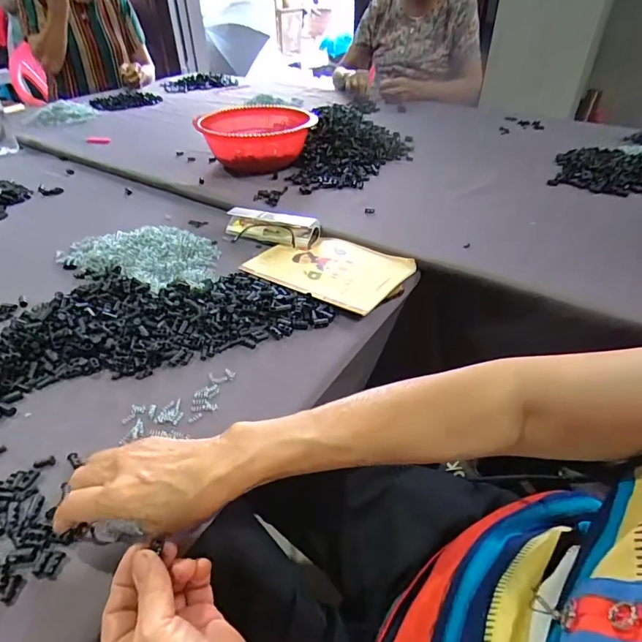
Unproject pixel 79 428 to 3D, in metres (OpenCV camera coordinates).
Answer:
(-0.231, 0.103, 0.415)

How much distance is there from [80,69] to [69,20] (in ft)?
0.532

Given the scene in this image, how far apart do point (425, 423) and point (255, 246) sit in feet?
1.503

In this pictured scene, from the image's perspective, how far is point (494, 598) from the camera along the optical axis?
0.278m

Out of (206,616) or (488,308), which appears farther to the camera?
(488,308)

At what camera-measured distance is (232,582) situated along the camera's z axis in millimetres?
369

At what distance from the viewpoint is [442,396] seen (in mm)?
315

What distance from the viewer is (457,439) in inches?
12.29

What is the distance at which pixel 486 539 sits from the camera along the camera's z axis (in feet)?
1.093

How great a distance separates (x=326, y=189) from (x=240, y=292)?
350mm

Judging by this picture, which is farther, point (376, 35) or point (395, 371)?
point (376, 35)

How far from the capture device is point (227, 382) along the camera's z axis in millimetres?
459

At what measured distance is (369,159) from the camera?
916 mm

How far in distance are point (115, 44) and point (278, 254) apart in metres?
1.659

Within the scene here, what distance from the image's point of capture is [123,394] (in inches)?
17.66

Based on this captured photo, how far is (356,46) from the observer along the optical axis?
150.4cm

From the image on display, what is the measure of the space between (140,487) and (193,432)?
0.123 m

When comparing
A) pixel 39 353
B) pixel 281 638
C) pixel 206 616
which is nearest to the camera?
pixel 206 616

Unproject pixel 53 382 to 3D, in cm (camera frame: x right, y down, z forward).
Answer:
(-28.7, 6.6, 46.4)

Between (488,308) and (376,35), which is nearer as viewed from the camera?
(488,308)

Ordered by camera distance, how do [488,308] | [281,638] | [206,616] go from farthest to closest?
[488,308] > [281,638] > [206,616]

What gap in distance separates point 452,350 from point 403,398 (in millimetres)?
567

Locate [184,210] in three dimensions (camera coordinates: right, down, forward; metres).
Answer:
(-0.256, -0.207, 0.813)
